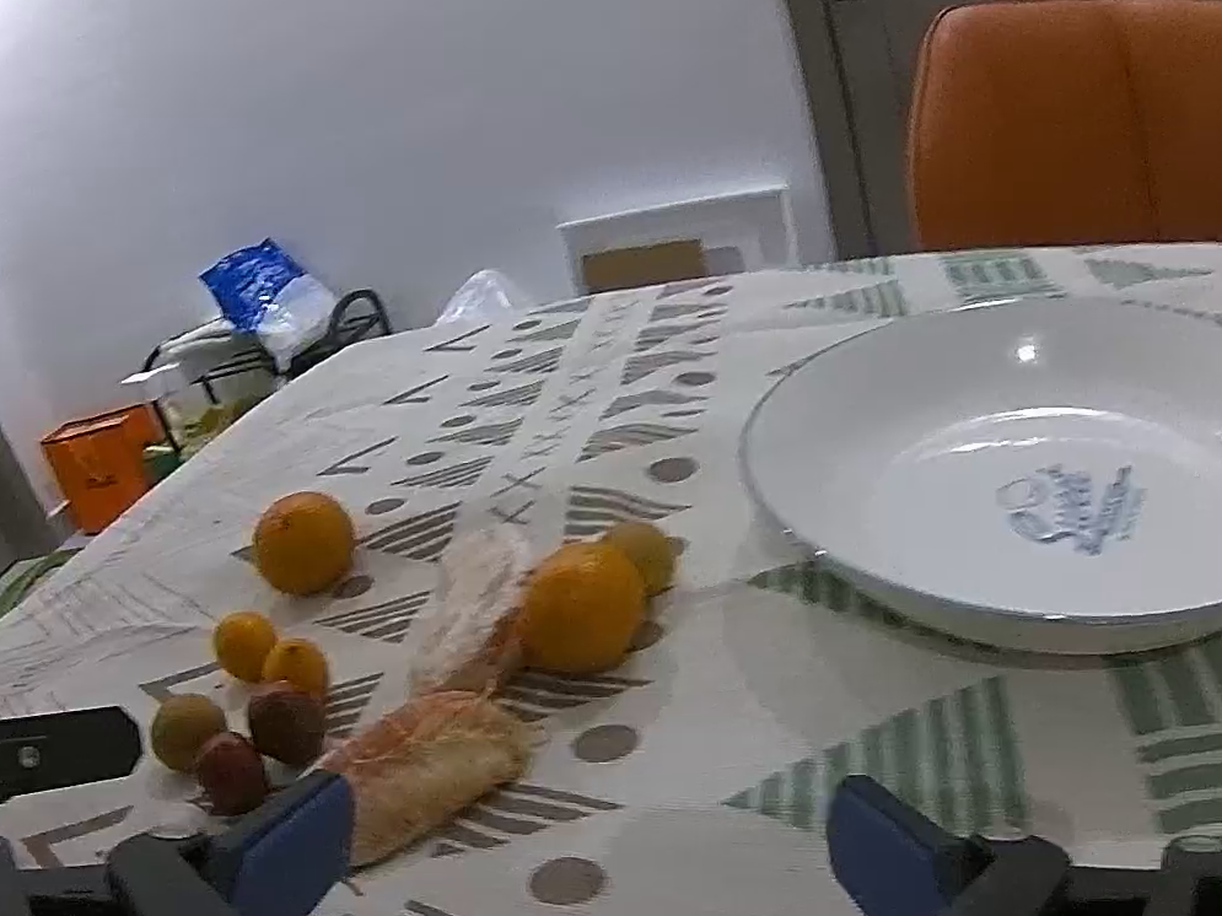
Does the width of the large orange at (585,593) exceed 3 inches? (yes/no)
no
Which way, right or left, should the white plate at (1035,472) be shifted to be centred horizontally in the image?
left
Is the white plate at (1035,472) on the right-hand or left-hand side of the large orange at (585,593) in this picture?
right
